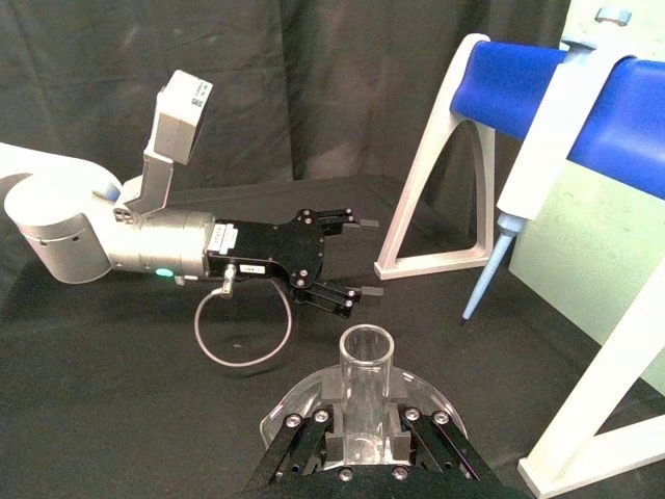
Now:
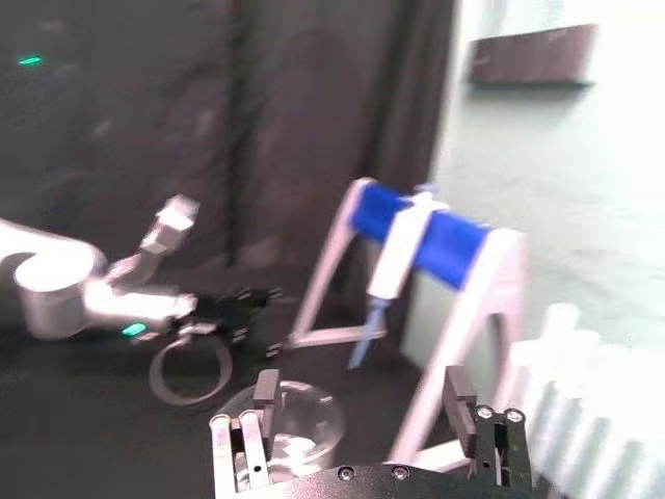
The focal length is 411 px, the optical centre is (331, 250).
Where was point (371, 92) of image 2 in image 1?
out of view
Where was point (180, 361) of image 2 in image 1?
[235, 306]
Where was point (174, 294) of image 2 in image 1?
[206, 225]
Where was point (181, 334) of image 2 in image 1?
[222, 279]
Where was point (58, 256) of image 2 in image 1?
[50, 179]
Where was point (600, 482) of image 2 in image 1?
out of view
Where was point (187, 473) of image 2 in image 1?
[242, 464]
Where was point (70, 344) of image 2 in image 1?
[113, 284]
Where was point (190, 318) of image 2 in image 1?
[231, 258]
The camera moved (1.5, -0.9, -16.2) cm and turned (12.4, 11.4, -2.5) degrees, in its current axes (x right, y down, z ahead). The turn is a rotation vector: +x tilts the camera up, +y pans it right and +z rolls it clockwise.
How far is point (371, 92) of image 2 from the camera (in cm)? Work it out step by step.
Match in image 1: out of view, so can't triangulate
Depth ≈ 91.8 cm
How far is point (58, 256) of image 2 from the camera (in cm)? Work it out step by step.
Match in image 1: (50, 179)
Lens distortion: small
With the camera's turn undone = (50, 179) rotated by (-12.4, -11.4, 2.5) degrees = (-81, 248)
Shift in x = -81 - 58 = -139 px
Pixels from centre = -81 - 331 = -412 px
Depth = (focal length × move right - pixels from centre × move ahead) / shift = (411 × 1.5 - (-412) × (-16.2)) / (-139) = (616.5 - 6674.4) / (-139) = -6057.9 / (-139) = 43.6 cm
